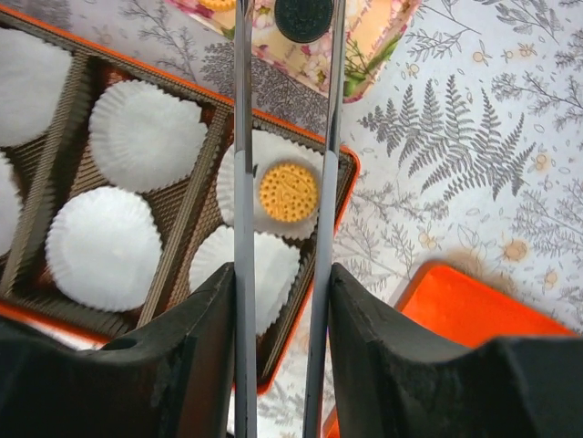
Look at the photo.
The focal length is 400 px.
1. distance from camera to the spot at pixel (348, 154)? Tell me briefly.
About 28.2 cm from the camera.
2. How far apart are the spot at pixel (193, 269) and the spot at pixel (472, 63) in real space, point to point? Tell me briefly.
About 29.2 cm apart.
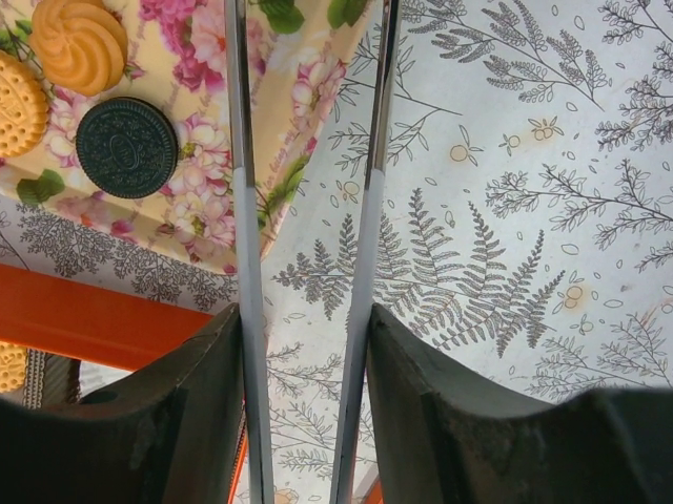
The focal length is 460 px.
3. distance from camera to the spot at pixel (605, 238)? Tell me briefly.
About 25.1 cm from the camera.
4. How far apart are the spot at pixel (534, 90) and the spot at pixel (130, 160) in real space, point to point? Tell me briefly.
About 19.4 cm apart.
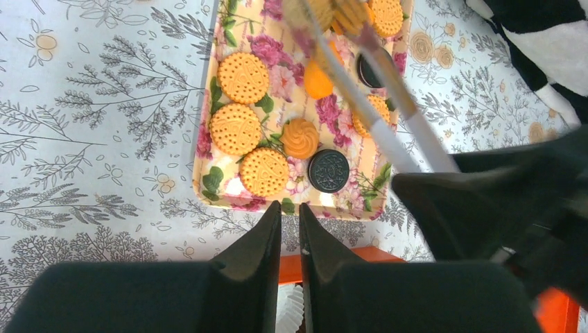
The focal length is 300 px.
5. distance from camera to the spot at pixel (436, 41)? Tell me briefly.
About 38.4 cm from the camera.
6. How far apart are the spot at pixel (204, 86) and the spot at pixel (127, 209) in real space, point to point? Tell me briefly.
About 12.9 cm apart.
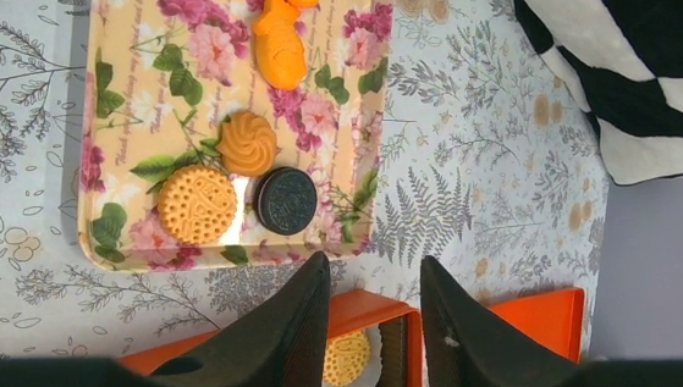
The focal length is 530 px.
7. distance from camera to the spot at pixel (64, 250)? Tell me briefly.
About 28.7 cm from the camera.
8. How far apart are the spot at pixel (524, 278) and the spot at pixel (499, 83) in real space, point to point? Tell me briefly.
About 24.1 cm apart.
